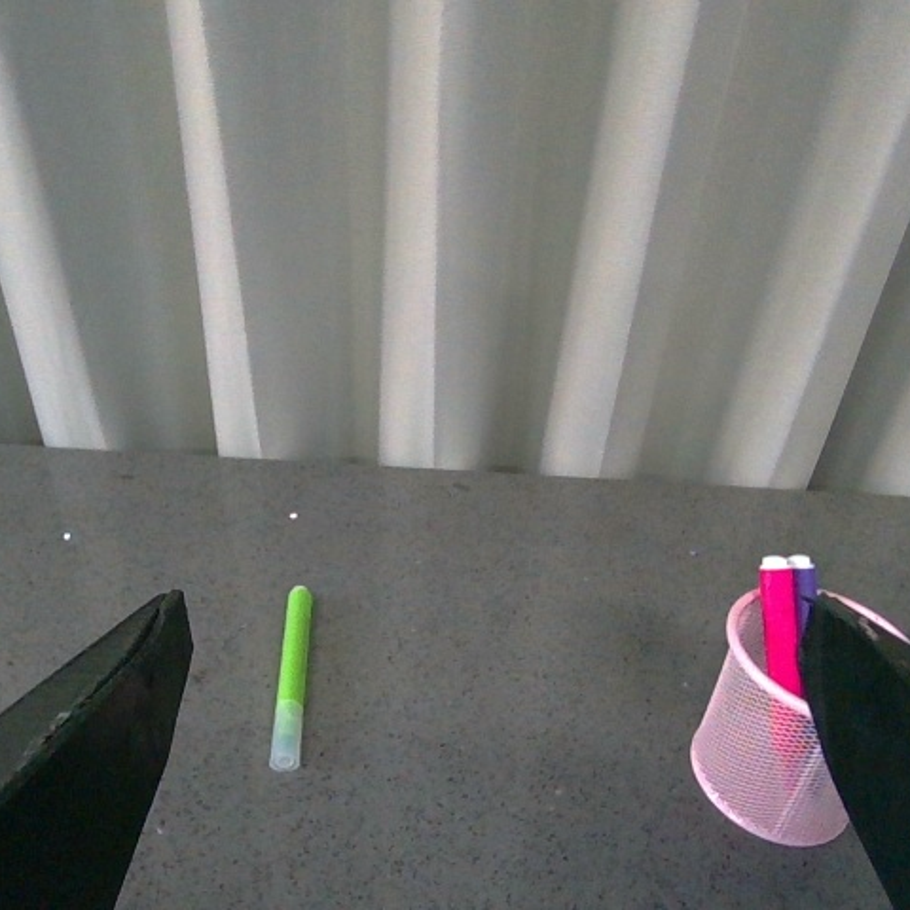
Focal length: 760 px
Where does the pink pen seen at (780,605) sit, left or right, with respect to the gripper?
right
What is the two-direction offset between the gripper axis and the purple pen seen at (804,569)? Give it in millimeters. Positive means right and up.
166, -142
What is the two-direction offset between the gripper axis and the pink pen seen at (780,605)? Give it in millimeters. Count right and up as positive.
155, -156
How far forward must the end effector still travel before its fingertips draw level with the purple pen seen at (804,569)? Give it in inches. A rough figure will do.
8
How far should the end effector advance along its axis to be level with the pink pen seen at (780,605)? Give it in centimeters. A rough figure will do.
19
